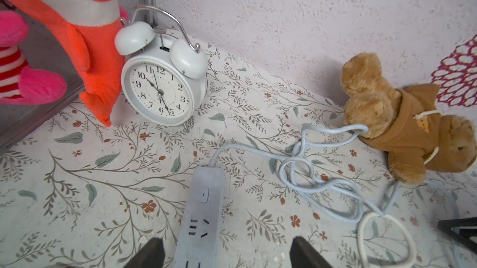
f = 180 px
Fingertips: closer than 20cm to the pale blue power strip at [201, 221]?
yes
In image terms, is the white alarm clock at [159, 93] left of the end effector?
yes
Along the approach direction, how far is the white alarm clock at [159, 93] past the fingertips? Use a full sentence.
Along the gripper's pointing direction, the white alarm clock at [159, 93] lies ahead of the fingertips by 18.6cm.
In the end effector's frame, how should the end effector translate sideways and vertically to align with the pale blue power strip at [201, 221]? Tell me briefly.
Move 3.6cm to the left and 8.3cm down.
